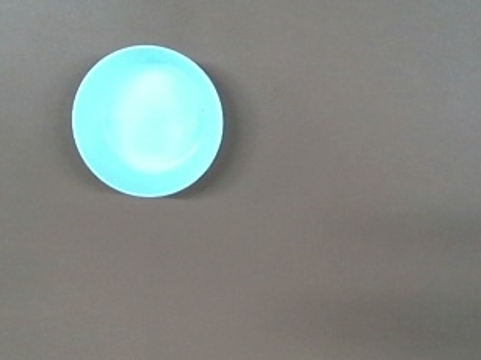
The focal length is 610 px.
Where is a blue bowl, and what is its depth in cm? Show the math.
Position in the image: (149, 122)
Edge pixels: (78, 87), (217, 156)
Size in the image = √((217 − 78)² + (156 − 87)²) = 155 px
True size ≈ 12.4 cm
Distance = focal length × true size ÷ size in the image = 610 × 12.4 ÷ 155 = 48.8 cm
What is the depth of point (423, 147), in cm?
51.7
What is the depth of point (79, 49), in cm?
51.3
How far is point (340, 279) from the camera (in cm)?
54.4
